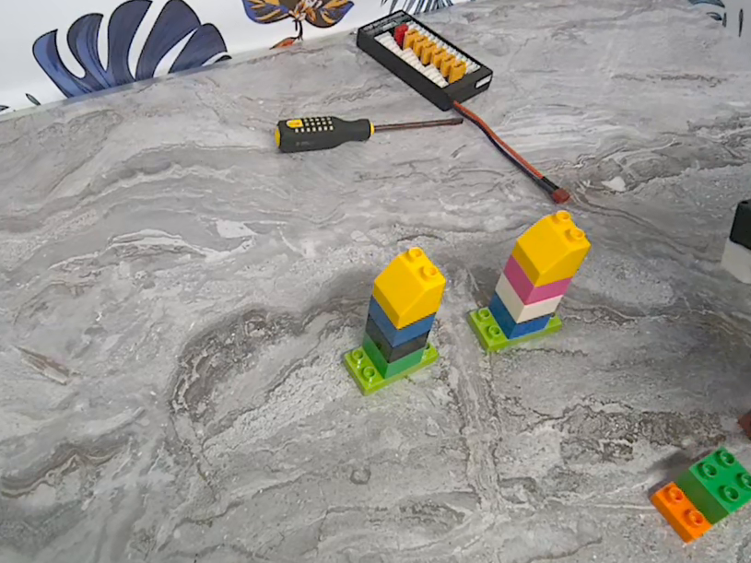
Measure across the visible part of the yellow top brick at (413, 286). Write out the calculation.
Actual size ≈ 4.1 cm
Edges: (384, 312), (436, 268)
Size in pixels = sqrt((436 - 384)^2 + (312 - 268)^2) = 68 px
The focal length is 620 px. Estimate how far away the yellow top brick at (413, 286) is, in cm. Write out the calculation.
Depth = focal length * actual size / size in pixels = 620 * 4.1 / 68 = 37.4 cm
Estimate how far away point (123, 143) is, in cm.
60.1
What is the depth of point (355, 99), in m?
0.645
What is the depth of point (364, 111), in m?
0.631
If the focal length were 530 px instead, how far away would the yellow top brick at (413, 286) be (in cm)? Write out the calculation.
Depth = focal length * actual size / size in pixels = 530 * 4.1 / 68 = 32.0 cm
